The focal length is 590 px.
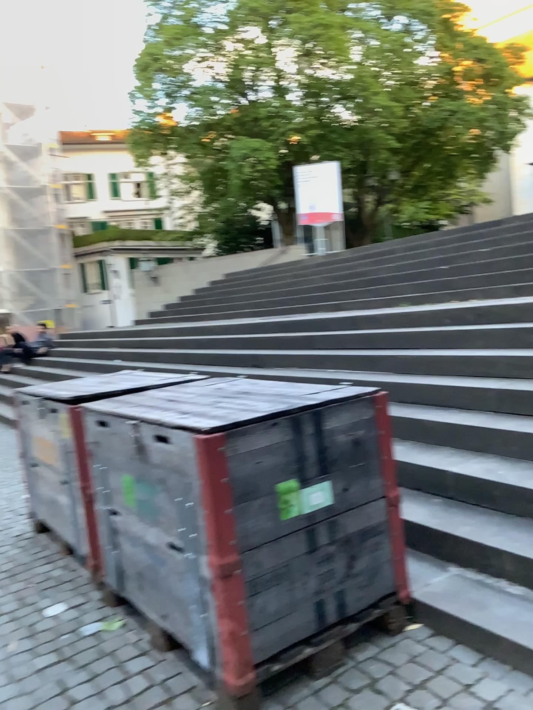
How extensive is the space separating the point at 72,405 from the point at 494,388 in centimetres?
245

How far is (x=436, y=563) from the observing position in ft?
8.50

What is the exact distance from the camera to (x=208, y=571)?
6.39 ft

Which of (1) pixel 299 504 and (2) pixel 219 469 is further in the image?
(1) pixel 299 504

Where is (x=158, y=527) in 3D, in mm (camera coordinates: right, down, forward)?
(-420, 707, 2301)

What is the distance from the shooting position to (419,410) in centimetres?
370

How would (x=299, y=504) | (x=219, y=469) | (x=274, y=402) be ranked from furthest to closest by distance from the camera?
(x=274, y=402) > (x=299, y=504) > (x=219, y=469)

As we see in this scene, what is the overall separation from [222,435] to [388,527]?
0.84 m

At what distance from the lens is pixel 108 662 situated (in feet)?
7.56

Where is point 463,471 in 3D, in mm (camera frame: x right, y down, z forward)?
(986, 619, 2914)

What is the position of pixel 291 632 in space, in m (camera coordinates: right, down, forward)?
(0.09, 0.97, 2.00)

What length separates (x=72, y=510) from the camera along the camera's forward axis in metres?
3.35

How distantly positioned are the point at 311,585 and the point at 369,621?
0.36m

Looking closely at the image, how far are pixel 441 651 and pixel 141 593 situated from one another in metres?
1.24

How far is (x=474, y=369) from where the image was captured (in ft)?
12.9

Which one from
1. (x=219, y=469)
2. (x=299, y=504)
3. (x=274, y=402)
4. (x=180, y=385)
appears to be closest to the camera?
(x=219, y=469)

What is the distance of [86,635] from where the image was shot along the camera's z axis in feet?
8.28

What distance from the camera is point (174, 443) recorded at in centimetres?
207

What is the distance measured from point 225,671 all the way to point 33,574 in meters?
1.70

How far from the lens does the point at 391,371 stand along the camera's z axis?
436cm

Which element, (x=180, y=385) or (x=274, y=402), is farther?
(x=180, y=385)

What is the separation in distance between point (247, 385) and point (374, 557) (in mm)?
922
